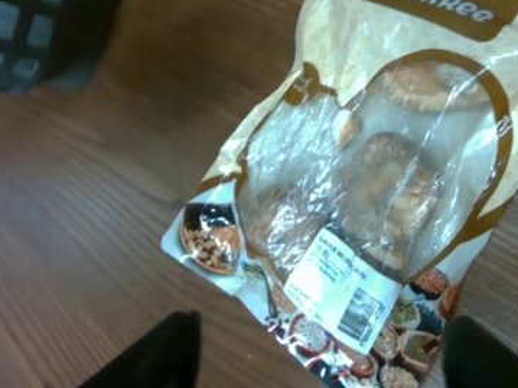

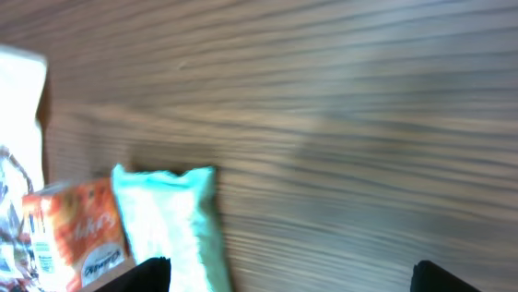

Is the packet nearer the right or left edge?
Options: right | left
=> left
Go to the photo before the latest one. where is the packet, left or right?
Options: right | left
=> right
